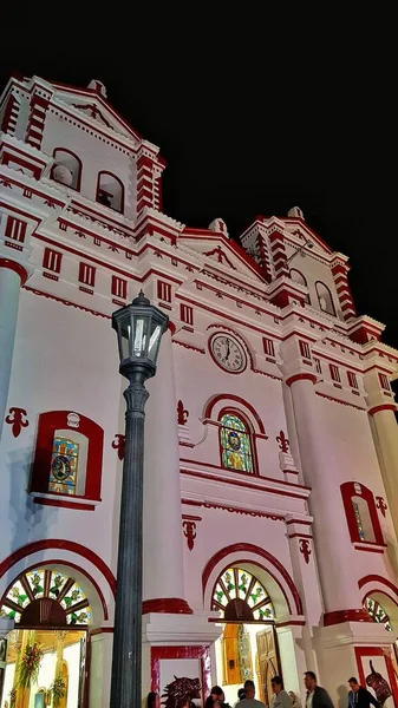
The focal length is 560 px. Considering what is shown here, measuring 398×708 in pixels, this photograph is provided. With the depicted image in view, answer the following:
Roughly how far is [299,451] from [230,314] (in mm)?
3959

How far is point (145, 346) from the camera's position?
5.73 metres

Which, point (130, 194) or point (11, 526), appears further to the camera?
point (130, 194)

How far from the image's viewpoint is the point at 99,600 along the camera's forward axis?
925cm

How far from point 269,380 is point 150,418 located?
491cm

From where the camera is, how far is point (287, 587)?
39.0 ft

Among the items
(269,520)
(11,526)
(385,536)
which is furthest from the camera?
(385,536)

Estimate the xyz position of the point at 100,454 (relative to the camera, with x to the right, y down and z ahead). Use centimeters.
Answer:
(-183, 188, 1042)

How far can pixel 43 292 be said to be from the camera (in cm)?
1137

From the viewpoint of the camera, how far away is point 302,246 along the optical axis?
1961cm

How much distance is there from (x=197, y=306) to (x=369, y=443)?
21.8ft

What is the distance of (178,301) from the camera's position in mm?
13898

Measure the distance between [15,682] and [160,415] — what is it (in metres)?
6.61

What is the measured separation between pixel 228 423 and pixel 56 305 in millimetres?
4839

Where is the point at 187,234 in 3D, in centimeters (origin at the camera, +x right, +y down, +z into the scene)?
(-34, -343, 1602)

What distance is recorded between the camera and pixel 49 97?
47.1ft

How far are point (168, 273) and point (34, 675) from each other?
9.30 meters

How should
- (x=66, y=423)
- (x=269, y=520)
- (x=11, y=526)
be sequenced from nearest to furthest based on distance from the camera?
(x=11, y=526), (x=66, y=423), (x=269, y=520)

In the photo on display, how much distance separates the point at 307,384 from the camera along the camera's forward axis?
14.9m

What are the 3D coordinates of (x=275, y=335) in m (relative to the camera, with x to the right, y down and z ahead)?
(2.17, -0.52, 15.80)

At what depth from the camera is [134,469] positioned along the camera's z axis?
5121 mm

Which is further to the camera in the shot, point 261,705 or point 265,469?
point 265,469

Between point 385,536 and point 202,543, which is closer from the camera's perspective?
point 202,543
